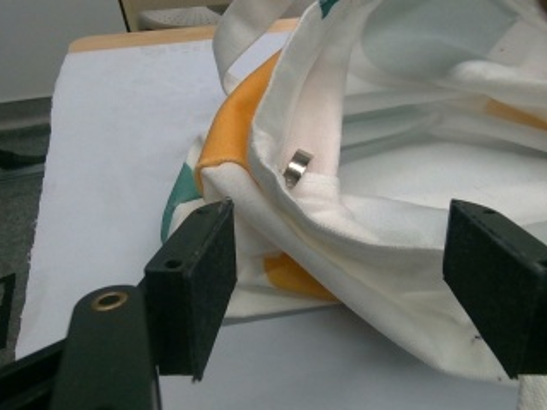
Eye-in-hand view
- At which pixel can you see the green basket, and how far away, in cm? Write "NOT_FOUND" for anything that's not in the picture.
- NOT_FOUND
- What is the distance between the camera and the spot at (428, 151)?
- about 26.4 cm
